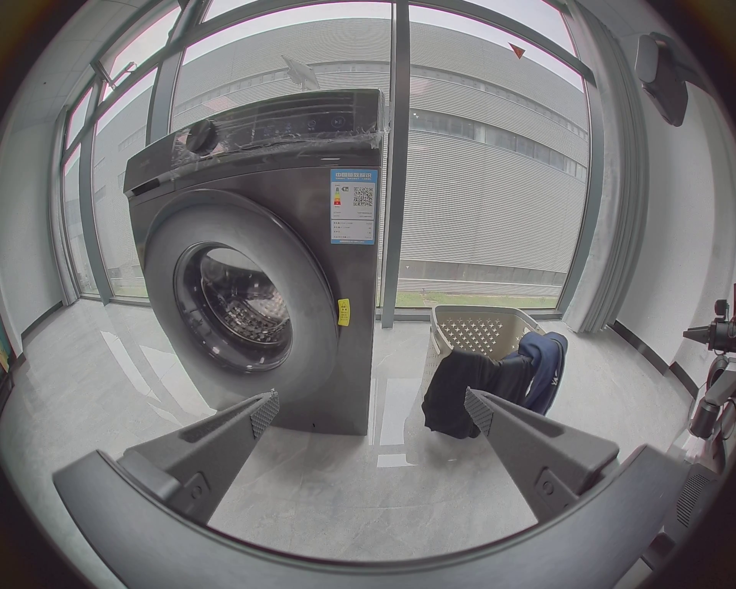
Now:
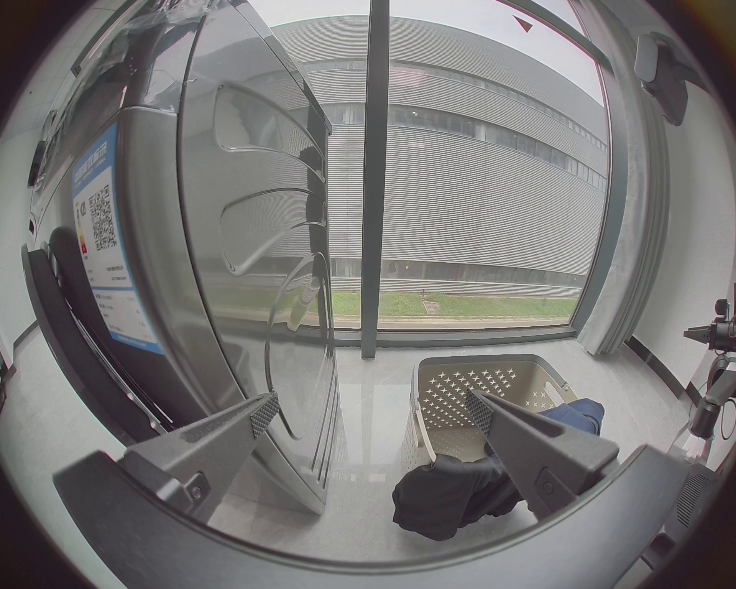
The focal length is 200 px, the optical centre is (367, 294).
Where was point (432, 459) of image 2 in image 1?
[451, 348]
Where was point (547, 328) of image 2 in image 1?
[535, 310]
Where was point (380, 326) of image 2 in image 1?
[396, 304]
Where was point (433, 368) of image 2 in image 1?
[444, 314]
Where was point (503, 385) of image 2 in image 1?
[493, 333]
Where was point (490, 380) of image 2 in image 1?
[483, 327]
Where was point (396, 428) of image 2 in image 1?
[415, 375]
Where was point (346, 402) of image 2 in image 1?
[373, 358]
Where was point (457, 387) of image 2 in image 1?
[460, 331]
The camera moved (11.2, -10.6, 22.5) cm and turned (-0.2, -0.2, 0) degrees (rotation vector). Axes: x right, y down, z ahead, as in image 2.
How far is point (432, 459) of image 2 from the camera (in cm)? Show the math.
Match in image 1: (451, 348)
Lens distortion: too large to triangulate
Depth by eye ≈ 22.5 cm
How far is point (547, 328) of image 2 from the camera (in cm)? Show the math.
Match in image 1: (535, 310)
Lens distortion: too large to triangulate
Depth by eye ≈ 102.8 cm
